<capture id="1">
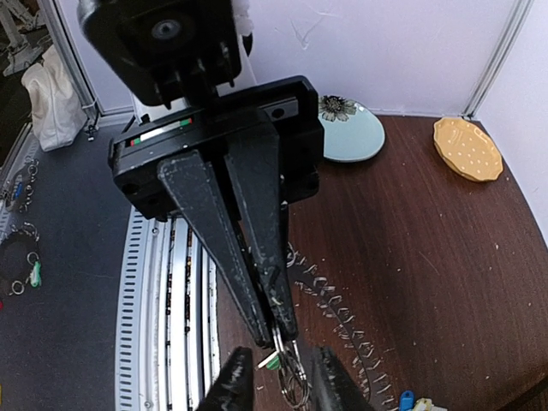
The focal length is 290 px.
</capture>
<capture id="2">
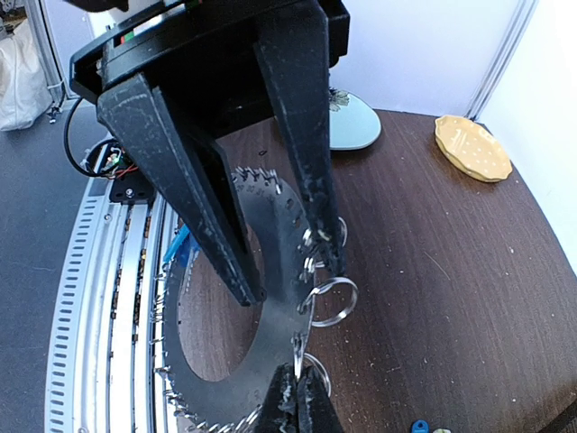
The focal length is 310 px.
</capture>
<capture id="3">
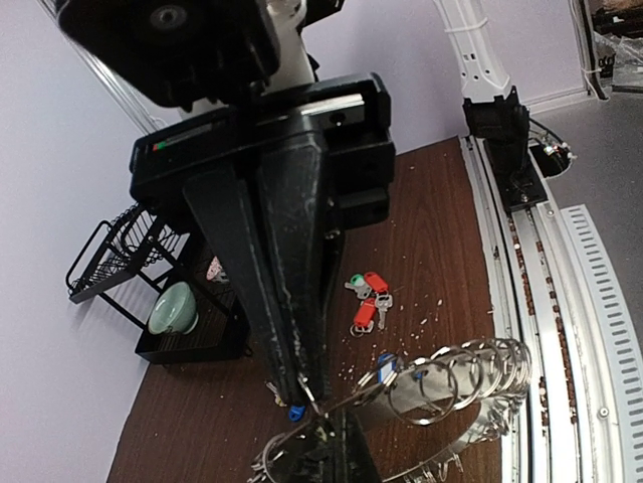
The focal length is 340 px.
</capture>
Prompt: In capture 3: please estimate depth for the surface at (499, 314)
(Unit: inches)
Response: 14.2

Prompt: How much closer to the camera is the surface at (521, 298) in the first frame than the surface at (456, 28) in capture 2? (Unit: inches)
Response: 4.9

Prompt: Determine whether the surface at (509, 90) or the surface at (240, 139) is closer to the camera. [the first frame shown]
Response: surface at (240, 139)

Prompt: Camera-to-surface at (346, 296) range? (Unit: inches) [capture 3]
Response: 19.9

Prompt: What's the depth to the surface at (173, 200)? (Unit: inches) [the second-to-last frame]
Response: 3.2

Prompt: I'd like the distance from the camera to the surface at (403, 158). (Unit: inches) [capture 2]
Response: 20.5

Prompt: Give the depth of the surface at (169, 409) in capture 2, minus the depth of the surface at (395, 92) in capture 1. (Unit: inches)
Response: -16.1

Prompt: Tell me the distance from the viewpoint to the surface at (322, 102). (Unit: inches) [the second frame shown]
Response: 3.0

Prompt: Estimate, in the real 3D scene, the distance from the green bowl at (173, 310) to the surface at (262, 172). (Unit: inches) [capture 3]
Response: 24.2

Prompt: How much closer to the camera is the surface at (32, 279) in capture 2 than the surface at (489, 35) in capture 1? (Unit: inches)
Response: 8.1

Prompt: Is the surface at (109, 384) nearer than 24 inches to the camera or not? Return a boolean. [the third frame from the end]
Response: true

